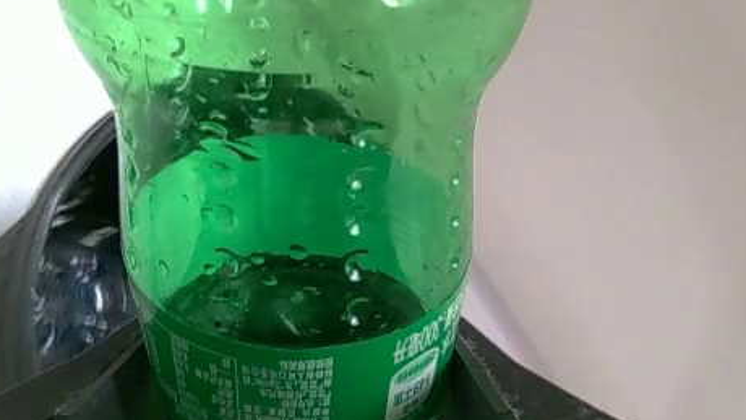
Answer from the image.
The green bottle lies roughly 8.7 centimeters from the fingertips.
